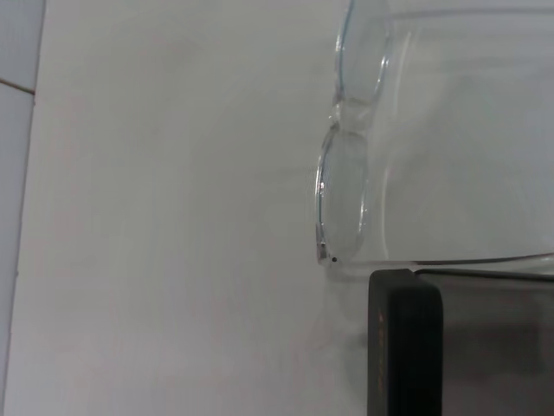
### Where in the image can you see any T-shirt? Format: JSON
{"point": null}

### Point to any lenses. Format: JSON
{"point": [345, 185]}

